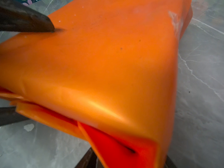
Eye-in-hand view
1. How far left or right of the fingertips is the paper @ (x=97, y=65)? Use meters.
To line the gripper up with the paper @ (x=97, y=65), it needs to move 0.017 meters to the left.
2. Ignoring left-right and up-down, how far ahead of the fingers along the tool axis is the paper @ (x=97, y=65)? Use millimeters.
The remaining forward travel before the fingers are even with the paper @ (x=97, y=65) is 9 millimeters.
